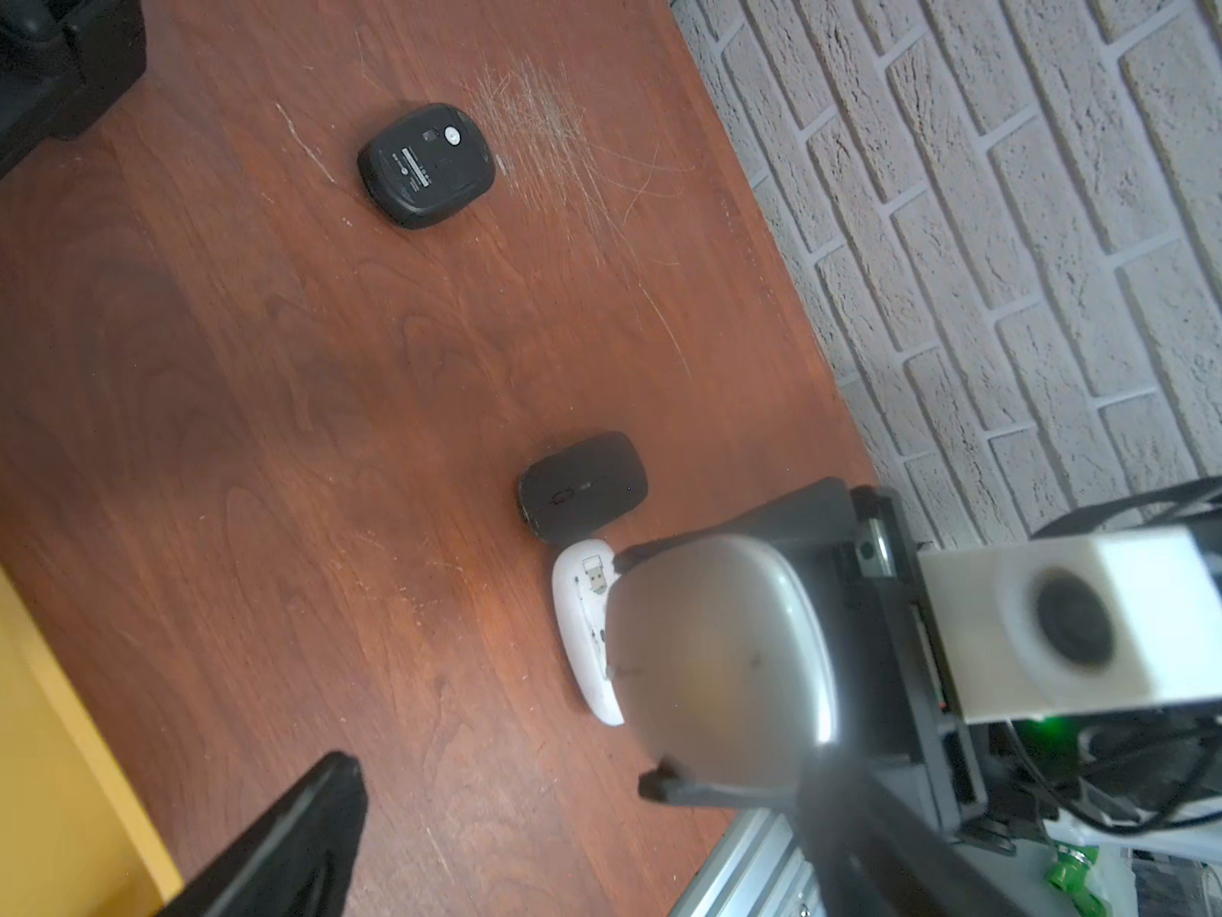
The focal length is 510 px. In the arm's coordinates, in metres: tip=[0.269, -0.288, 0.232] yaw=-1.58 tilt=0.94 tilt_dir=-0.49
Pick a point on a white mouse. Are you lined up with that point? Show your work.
White mouse: at (586, 575)
Where the gripper would land, going straight down: (361, 696)
Offset right in the picture ≈ 0.126 m
Offset up in the picture ≈ 0.066 m
Picture right, in the arm's axes = (cos(yaw), sin(yaw)) = (cos(-1.58), sin(-1.58)) = (-0.009, -1.000)
Picture up, in the arm's axes = (-sin(yaw), cos(yaw)) = (1.000, -0.009)
Move = offset right × picture right + offset up × picture up = 0.126 × (-0.009, -1.000) + 0.066 × (1.000, -0.009) = (0.065, -0.127) m
Goal = tip + move = (0.269, -0.288) + (0.065, -0.127) = (0.334, -0.415) m
Length of the move = √(0.065² + (-0.127)²) = 0.143 m
Lined up (within 0.02 m)? 0.143 ≥ 0.02, so no
